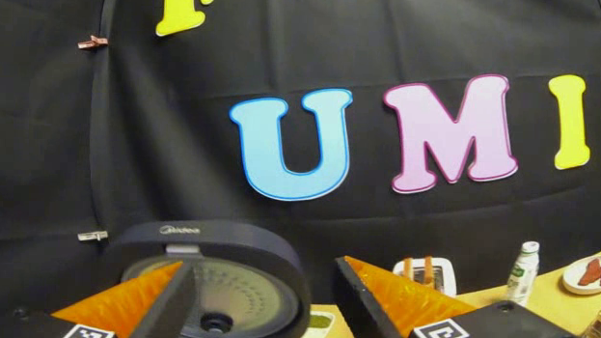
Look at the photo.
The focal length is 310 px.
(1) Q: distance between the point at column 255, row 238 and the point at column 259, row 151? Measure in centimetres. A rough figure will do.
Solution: 58 cm
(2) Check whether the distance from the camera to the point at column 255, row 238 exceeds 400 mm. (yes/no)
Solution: No
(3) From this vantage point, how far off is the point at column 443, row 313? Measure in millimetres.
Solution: 93 mm
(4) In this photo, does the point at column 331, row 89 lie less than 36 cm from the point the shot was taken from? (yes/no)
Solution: No
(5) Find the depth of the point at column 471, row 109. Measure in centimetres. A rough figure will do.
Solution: 73 cm
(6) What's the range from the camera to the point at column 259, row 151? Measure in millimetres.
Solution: 849 mm
